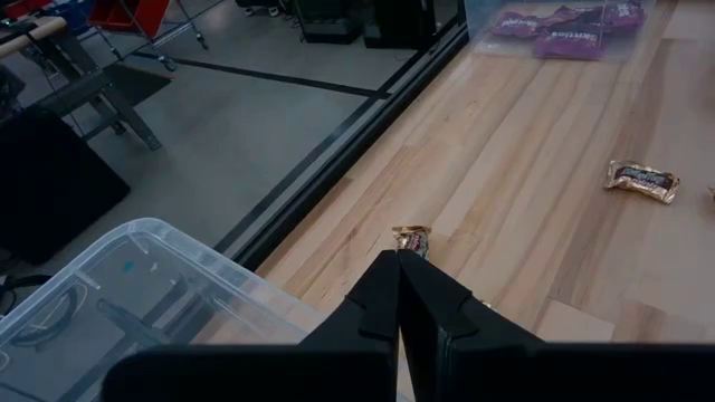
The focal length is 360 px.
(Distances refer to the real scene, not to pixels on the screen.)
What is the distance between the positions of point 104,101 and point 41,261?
1.15m

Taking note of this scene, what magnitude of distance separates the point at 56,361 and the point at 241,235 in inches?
57.67

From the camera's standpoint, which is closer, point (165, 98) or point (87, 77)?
point (87, 77)

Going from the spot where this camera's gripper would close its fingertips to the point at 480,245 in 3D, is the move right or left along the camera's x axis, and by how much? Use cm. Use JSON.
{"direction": "right", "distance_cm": 9.9}

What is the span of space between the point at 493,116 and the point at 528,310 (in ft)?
0.83

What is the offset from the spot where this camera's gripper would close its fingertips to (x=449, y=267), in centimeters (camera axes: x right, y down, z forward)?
(6.9, 3.7, 20.9)

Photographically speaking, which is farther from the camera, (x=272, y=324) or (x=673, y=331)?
(x=673, y=331)

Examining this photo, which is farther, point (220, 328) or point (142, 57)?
point (142, 57)

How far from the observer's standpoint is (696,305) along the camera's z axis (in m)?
0.25

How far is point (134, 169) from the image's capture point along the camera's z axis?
2303mm

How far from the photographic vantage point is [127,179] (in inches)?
88.20

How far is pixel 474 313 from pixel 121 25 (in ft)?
13.40

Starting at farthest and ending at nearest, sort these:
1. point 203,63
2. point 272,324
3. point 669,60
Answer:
point 203,63, point 669,60, point 272,324

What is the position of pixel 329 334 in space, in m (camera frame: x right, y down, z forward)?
(-0.005, 0.022, 0.060)

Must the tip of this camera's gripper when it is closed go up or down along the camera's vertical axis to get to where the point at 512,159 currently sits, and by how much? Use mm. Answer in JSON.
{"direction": "up", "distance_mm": 67}

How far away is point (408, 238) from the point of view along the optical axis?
1.063 feet

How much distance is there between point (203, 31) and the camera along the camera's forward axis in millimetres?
3866

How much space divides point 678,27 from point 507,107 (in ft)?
0.84

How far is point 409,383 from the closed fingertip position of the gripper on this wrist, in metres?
0.19

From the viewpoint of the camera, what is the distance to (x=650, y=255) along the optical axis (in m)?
0.28

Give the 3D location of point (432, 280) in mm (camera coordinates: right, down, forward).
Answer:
(17, 17, 82)

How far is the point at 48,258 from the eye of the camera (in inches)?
73.99

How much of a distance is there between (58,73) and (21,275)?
122.7 cm

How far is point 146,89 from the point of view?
10.402 feet

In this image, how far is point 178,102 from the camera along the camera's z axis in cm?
284.2

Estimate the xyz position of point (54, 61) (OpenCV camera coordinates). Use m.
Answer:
(-1.703, -0.792, 1.994)

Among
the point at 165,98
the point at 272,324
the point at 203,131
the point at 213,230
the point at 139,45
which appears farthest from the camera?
the point at 139,45
